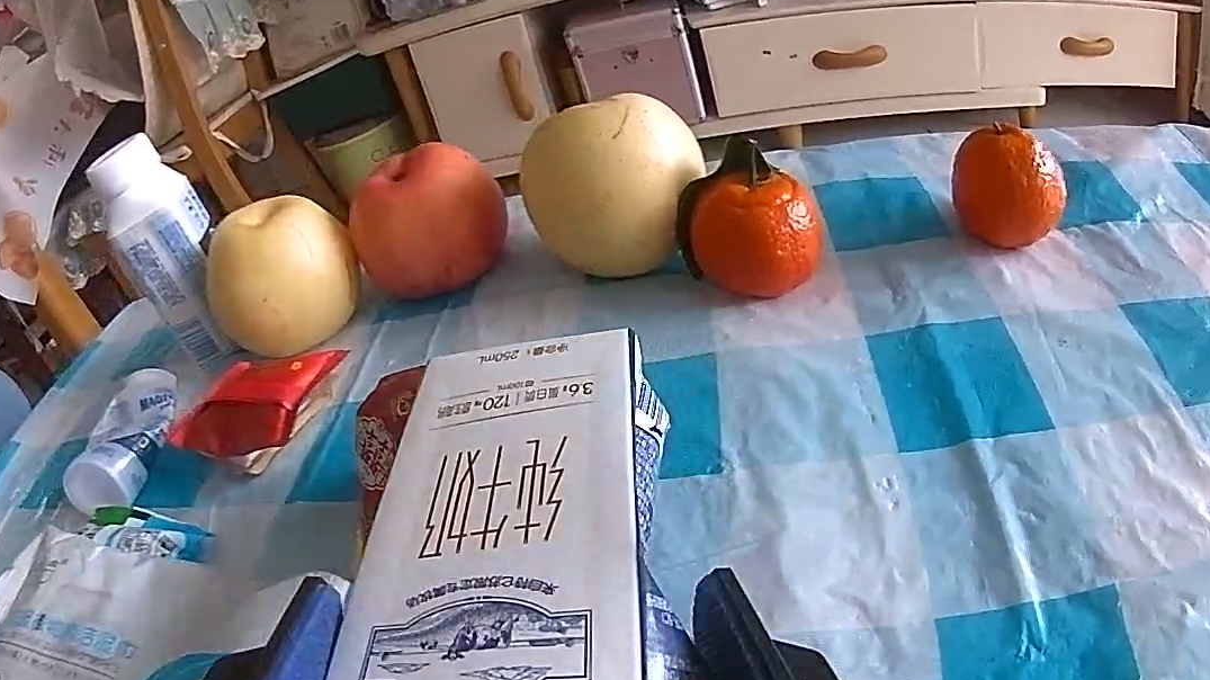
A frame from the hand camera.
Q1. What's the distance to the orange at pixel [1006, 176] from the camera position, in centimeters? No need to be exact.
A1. 21 centimeters

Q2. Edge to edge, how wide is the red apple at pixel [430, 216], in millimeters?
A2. 74 millimeters

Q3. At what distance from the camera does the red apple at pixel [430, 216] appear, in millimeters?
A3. 303 millimeters

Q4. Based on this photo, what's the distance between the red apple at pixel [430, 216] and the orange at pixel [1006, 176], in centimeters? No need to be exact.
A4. 25 centimeters

